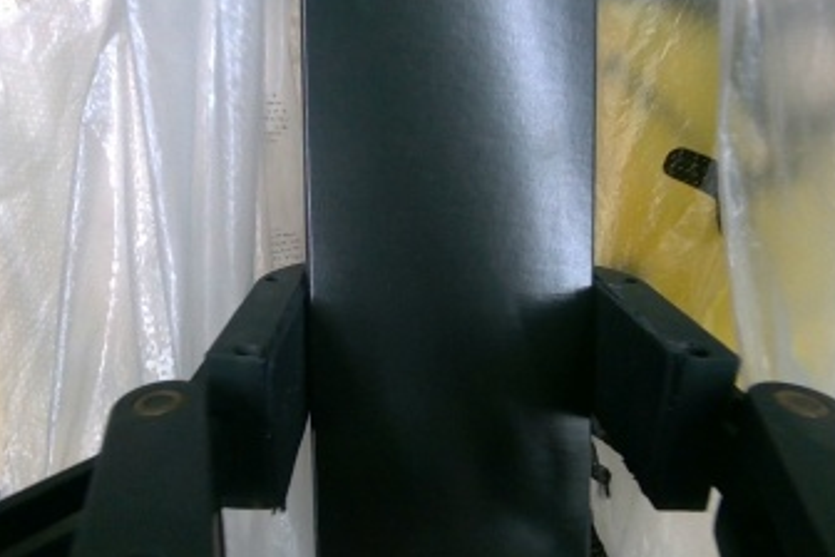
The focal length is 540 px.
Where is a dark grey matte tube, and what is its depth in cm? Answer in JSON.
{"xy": [448, 222], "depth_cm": 9.0}
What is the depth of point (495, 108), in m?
0.089
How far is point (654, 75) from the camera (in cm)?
14.1
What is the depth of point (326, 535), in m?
0.092
